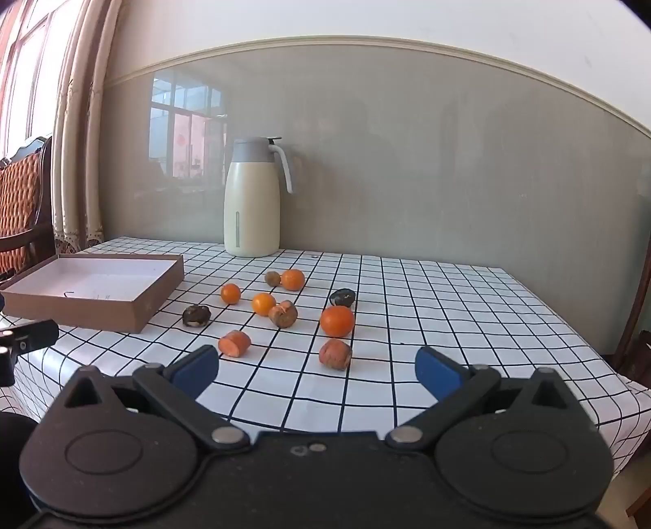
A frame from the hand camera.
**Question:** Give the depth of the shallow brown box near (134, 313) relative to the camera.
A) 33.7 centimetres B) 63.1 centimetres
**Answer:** A) 33.7 centimetres

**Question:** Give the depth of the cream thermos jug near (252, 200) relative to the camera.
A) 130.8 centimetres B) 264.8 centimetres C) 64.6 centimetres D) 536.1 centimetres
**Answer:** C) 64.6 centimetres

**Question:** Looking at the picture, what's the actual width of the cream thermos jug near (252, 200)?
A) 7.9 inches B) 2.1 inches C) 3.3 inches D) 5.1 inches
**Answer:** D) 5.1 inches

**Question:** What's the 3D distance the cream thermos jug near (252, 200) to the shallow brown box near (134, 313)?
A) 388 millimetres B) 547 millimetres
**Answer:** A) 388 millimetres

